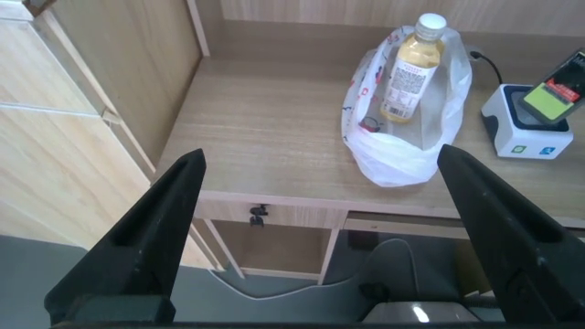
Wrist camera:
- Of the surface at (91, 79) and the surface at (386, 72), which is a longer way from the camera?
- the surface at (386, 72)
- What's the camera depth reading for the surface at (26, 265)? A rough figure will do. Write numbers in words.
- one hundred nine centimetres
- How far would I have to move to get from the surface at (322, 97) to the surface at (167, 22) in a straight line? A rough figure will do. Write numbers in words.
- twenty-nine centimetres
- Which is nearer to us in this shot, the surface at (256, 266) or the surface at (322, 97)?
- the surface at (322, 97)
- Between the surface at (167, 22) and the surface at (325, 90), which is further from where the shot was taken?
- the surface at (325, 90)
- Please give distance of the surface at (26, 265) from the surface at (325, 90). A rough figure will do. Write numbers in words.
- one hundred twenty-three centimetres
